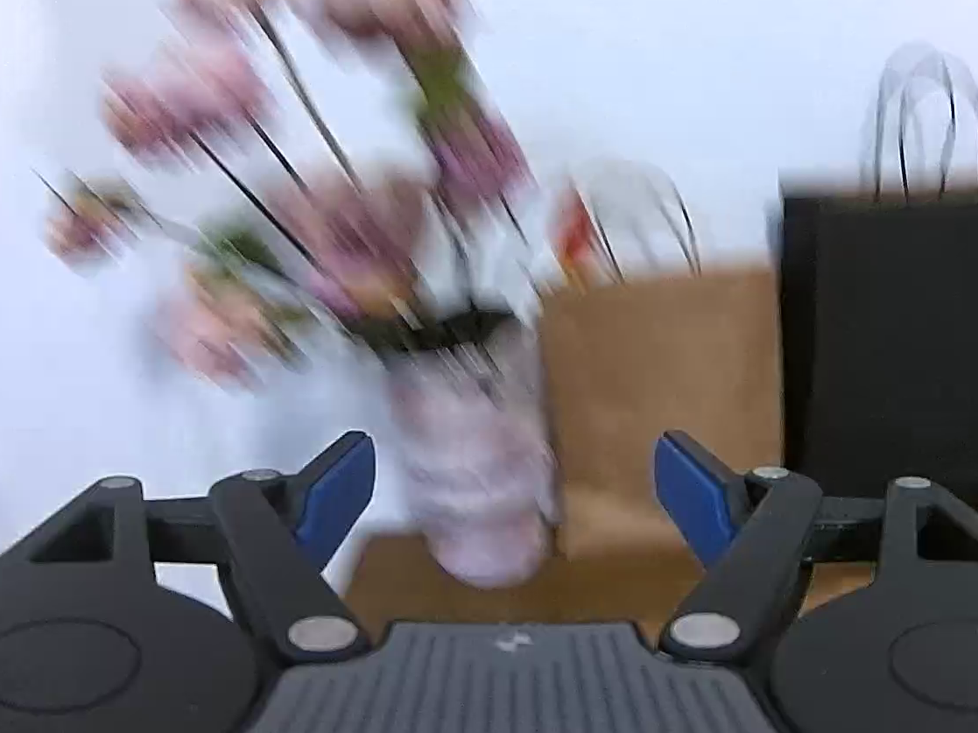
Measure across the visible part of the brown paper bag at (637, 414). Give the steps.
Real size ≈ 20.8 cm
Opposite edges: (550, 422), (780, 401)
Size in pixels = √((780 − 550)² + (422 − 401)²) = 231 px
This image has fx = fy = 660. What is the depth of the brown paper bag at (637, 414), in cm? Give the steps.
Depth = focal length × real size ÷ size in pixels = 660 × 20.8 ÷ 231 = 59.4 cm
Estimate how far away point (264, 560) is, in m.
0.073
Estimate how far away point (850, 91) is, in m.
0.507
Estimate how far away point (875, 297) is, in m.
0.464
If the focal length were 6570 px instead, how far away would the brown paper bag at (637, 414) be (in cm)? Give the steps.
Depth = focal length × real size ÷ size in pixels = 6570 × 20.8 ÷ 231 = 591.6 cm
